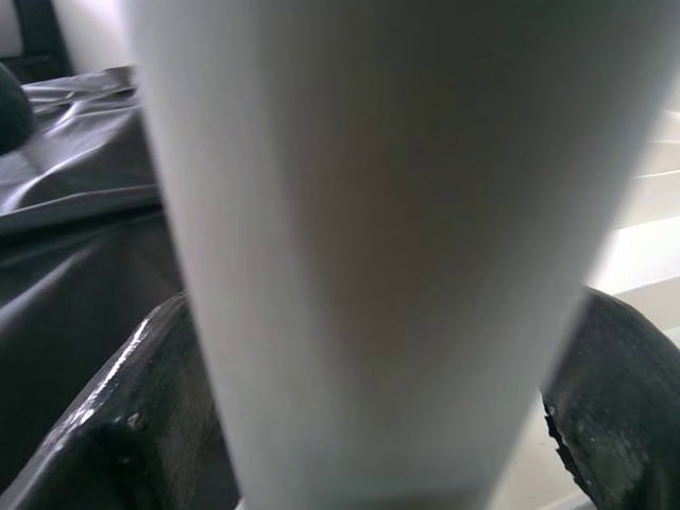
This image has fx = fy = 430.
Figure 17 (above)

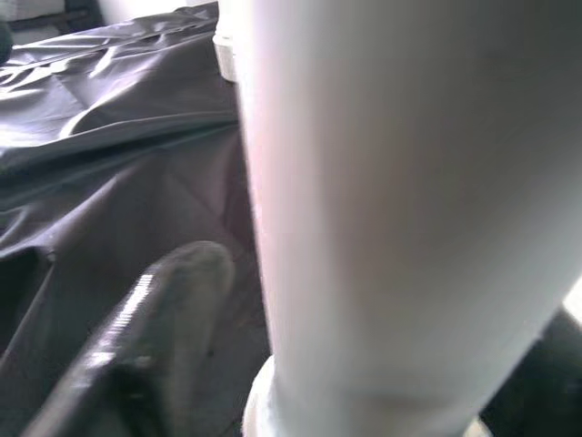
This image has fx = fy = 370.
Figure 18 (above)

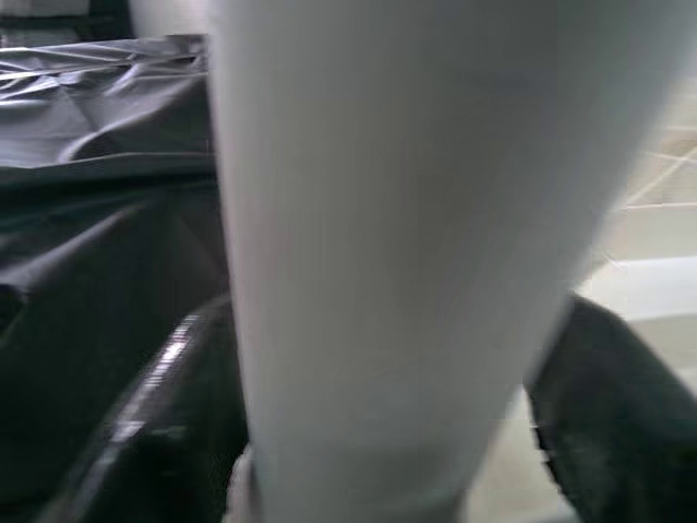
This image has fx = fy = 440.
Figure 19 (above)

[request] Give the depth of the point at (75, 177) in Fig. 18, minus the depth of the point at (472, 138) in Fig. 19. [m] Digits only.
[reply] 0.18
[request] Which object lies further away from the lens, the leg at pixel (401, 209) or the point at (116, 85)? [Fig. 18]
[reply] point at (116, 85)
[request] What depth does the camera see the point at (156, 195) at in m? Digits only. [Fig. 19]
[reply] 0.24
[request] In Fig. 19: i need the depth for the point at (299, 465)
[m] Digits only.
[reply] 0.06
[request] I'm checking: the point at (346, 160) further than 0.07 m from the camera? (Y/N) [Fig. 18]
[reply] N.
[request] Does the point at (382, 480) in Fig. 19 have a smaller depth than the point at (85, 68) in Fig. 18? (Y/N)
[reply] Y.
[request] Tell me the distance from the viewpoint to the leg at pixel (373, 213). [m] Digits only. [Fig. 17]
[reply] 0.04
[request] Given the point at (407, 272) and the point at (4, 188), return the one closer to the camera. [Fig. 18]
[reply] point at (407, 272)
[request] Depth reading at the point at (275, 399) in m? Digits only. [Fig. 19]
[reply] 0.06
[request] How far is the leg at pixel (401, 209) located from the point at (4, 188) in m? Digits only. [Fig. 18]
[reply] 0.24
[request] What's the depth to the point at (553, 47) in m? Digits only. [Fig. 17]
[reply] 0.04
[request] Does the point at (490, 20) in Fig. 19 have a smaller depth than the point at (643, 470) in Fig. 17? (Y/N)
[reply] Y.
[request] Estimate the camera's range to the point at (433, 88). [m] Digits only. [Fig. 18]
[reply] 0.04
